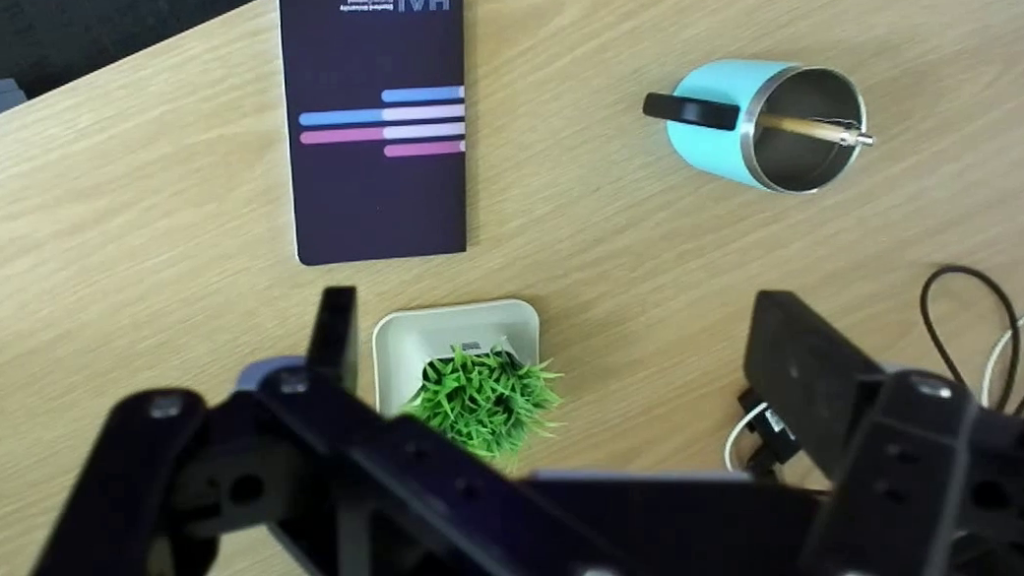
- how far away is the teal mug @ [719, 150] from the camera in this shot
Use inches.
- 20.5in
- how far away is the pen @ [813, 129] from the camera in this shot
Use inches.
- 19.9in
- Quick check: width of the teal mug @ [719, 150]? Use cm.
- 9.2cm
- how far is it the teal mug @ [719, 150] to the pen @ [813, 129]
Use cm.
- 6.3cm
